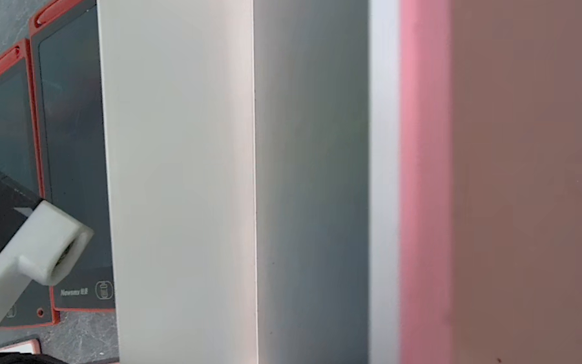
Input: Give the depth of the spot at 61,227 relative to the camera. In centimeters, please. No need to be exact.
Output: About 20 cm.
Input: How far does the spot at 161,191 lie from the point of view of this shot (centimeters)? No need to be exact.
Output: About 20 cm.
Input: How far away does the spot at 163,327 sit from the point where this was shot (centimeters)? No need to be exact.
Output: About 20 cm.
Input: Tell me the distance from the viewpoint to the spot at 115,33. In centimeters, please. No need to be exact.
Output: About 20 cm.
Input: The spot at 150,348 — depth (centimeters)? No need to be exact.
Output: About 19 cm.
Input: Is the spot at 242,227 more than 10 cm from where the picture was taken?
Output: Yep.
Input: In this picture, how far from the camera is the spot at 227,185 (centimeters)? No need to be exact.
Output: About 21 cm.
